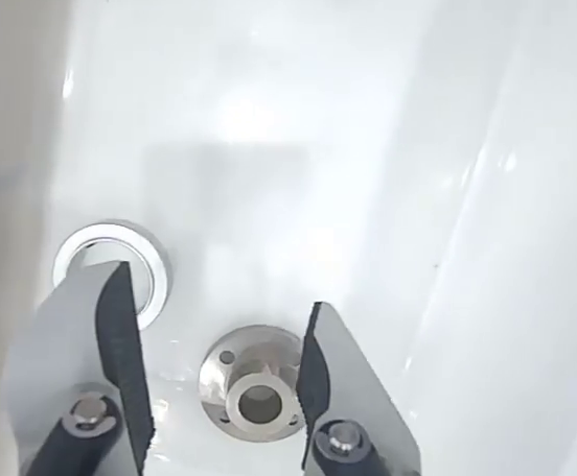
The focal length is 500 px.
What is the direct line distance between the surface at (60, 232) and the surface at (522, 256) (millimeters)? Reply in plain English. The surface at (522, 256) lies at a distance from the surface at (60, 232) of about 197 mm.
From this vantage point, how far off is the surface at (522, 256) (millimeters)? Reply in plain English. In camera coordinates, the surface at (522, 256) has a depth of 224 mm.
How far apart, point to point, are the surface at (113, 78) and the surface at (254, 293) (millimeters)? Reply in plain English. From the surface at (113, 78) to the surface at (254, 293) it is 105 mm.
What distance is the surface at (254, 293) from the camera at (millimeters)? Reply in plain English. The depth of the surface at (254, 293) is 219 mm.
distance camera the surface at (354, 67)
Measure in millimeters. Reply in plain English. Looking through the camera, the surface at (354, 67) is about 209 mm away.
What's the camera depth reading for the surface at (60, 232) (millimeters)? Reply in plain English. The estimated depth of the surface at (60, 232) from the camera is 209 mm.
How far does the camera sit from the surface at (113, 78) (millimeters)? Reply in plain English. The image puts the surface at (113, 78) at a depth of 201 mm.
